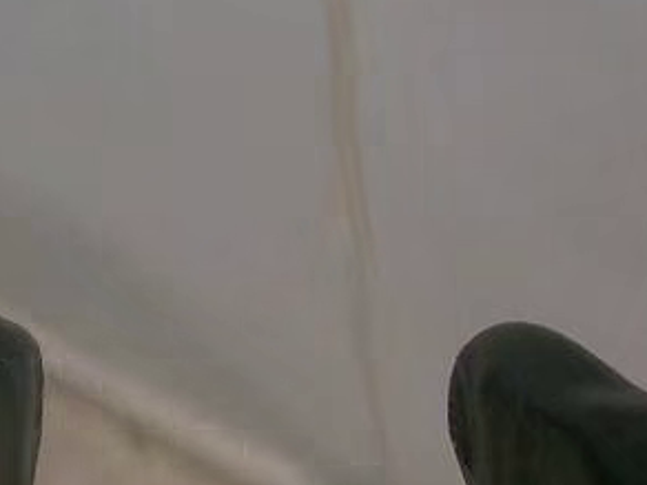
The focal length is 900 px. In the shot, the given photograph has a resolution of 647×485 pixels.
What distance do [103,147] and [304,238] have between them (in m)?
0.093

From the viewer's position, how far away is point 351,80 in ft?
0.865

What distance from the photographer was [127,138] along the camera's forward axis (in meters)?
0.347

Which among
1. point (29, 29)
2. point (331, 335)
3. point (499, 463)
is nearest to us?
point (499, 463)

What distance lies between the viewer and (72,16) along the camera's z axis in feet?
0.991

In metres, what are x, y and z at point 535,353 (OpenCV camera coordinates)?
(0.021, 0.012, 0.096)

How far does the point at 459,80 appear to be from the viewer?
24.4 cm

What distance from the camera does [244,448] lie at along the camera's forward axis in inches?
23.85

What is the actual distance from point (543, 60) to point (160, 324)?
319 millimetres

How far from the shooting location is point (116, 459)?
0.742 m

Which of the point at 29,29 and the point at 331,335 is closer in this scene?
the point at 29,29

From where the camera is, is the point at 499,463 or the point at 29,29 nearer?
the point at 499,463

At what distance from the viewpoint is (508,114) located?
24.5 cm

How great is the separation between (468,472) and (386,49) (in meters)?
0.163

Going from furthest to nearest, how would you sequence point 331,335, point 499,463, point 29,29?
point 331,335 → point 29,29 → point 499,463

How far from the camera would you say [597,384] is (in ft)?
0.285

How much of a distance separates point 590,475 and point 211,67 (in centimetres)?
23.4

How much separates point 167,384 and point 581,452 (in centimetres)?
52.7

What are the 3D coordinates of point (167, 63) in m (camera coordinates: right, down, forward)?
(-0.052, -0.059, 0.297)

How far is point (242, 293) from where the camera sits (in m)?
0.404

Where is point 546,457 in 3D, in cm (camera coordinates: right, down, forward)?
(1.9, 1.9, 8.2)

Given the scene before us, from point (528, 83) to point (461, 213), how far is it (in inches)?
2.42
